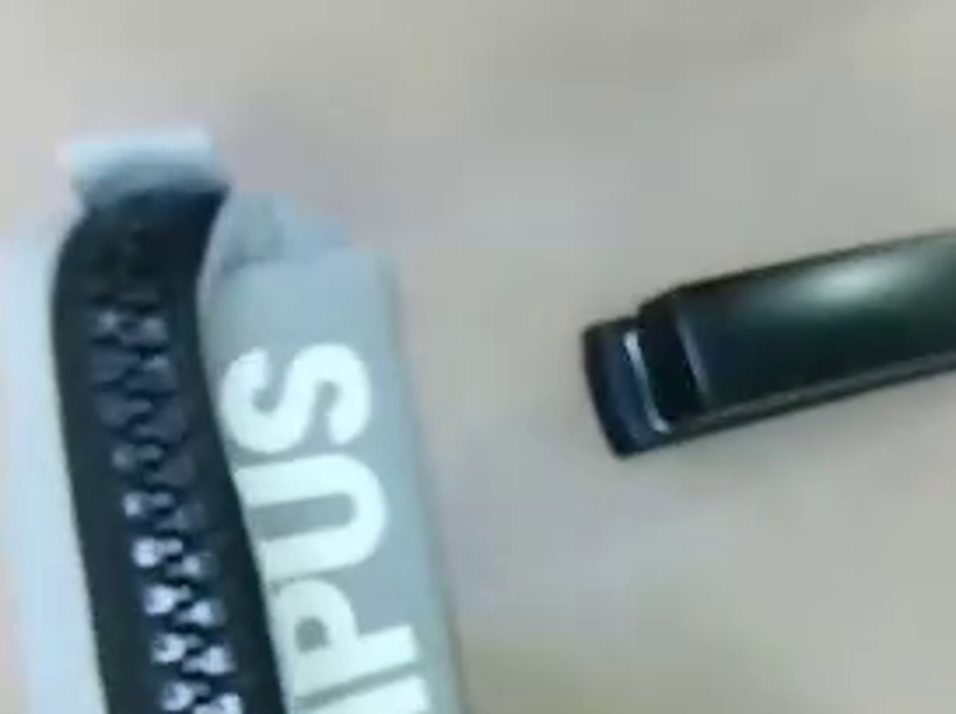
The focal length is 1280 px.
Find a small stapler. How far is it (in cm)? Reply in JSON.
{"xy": [838, 334], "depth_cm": 26.4}
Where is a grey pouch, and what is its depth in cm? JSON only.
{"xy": [264, 645], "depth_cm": 20.1}
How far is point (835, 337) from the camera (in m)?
0.263
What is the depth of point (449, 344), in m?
0.294
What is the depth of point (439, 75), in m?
0.297
